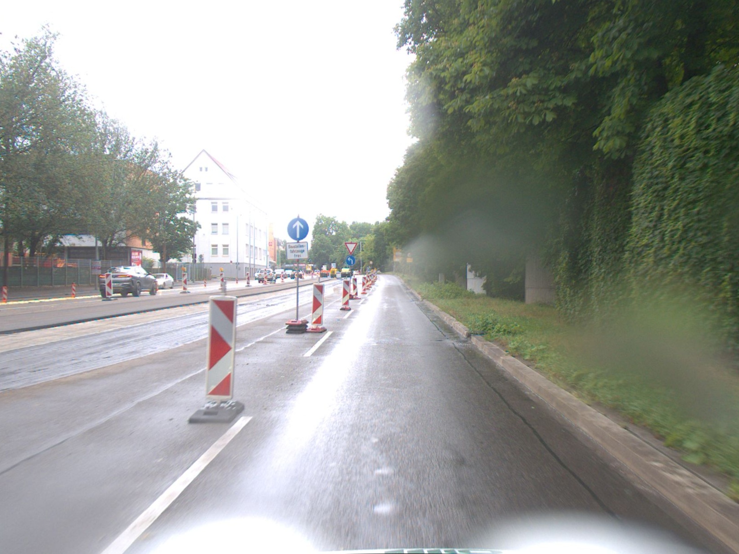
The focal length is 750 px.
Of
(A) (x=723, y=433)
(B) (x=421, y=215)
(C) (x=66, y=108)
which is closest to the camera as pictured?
(A) (x=723, y=433)

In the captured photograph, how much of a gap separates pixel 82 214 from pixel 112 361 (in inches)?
1593

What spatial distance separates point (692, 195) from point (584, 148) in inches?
215

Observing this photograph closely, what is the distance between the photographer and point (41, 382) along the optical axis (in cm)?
1090

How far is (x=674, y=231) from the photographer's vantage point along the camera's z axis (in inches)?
427

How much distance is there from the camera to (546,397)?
9483mm

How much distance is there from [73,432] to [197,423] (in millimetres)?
1186

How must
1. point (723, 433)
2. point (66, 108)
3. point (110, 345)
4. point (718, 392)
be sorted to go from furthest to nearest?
point (66, 108) > point (110, 345) > point (718, 392) > point (723, 433)

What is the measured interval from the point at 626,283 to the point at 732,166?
554 centimetres

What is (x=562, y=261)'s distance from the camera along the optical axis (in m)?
21.4

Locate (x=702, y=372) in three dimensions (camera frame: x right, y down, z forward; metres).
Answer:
(4.56, 1.25, 10.00)

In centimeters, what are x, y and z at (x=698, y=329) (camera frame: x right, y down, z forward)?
(474, 73, 1055)

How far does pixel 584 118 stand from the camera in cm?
1592

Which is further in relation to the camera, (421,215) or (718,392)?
(421,215)

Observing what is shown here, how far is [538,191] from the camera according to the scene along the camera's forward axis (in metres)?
14.8

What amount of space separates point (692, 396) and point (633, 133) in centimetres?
739

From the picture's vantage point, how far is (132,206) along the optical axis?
198 feet

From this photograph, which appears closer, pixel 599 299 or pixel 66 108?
pixel 599 299

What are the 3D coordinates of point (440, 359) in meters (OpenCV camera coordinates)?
(1.32, 1.48, 13.87)

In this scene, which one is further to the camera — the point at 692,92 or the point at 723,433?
the point at 692,92

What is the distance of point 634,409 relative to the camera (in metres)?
7.41

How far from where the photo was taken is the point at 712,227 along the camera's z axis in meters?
10.1

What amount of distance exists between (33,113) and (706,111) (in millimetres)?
41531
